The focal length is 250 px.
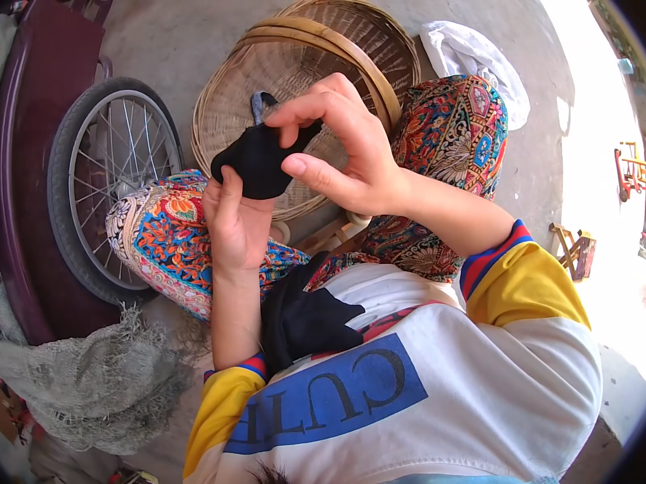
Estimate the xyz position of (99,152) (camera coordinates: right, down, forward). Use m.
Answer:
(-0.441, -0.177, 0.316)

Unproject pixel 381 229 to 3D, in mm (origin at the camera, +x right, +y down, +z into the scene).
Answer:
(93, -19, 384)

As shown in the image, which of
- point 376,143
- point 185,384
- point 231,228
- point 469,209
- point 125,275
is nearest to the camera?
point 376,143

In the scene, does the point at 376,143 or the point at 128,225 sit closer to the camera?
the point at 376,143

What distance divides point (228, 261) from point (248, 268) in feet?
0.112

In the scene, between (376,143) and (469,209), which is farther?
(469,209)

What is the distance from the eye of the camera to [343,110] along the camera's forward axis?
13.6 cm

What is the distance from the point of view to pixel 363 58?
0.785ft

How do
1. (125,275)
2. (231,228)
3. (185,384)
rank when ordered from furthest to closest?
(185,384), (125,275), (231,228)

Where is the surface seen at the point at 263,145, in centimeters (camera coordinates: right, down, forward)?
(-4.3, -7.0, 16.6)

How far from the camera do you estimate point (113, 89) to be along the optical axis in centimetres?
24.4

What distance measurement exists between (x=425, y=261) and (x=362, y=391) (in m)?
0.227

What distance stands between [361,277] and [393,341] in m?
0.152

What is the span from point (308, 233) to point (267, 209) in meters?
0.458

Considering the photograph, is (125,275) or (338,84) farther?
(125,275)

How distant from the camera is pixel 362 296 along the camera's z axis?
333 millimetres

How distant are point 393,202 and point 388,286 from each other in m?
0.171

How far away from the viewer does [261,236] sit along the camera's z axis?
9.76 inches

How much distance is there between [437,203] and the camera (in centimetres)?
21.6

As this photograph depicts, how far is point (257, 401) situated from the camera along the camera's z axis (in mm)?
220

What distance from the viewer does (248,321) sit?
275 millimetres

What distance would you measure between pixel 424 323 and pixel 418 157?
0.204m

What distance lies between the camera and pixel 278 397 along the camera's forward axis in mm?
212
